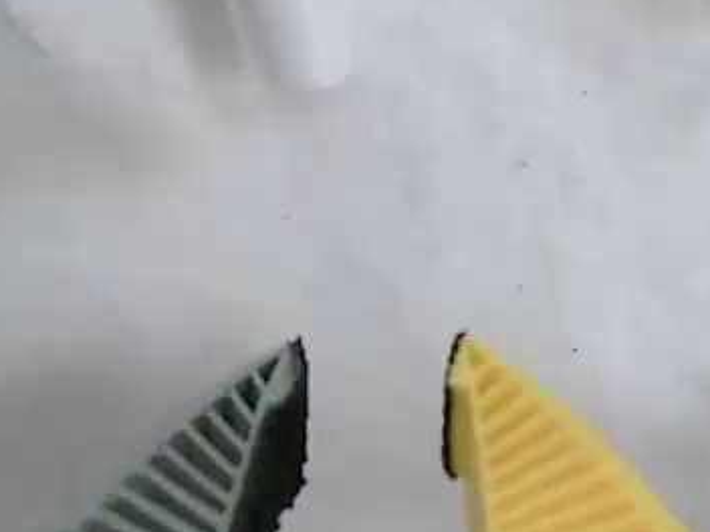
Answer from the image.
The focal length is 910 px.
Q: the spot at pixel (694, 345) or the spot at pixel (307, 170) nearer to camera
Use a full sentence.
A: Between the spot at pixel (694, 345) and the spot at pixel (307, 170), the lens is nearest to the spot at pixel (307, 170).
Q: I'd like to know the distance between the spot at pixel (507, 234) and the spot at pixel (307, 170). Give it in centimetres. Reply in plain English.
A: Straight-line distance, the spot at pixel (507, 234) to the spot at pixel (307, 170): 4.3 centimeters.
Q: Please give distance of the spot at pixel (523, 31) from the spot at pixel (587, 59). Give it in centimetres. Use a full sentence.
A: The distance of the spot at pixel (523, 31) from the spot at pixel (587, 59) is about 1.4 centimeters.
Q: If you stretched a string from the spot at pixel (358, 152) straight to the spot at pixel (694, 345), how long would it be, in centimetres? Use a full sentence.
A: A string stretched from the spot at pixel (358, 152) to the spot at pixel (694, 345) would measure 9.3 centimeters.
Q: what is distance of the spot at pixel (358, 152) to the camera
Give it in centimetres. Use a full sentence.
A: The z-distance from the camera to the spot at pixel (358, 152) is 16.7 centimeters.
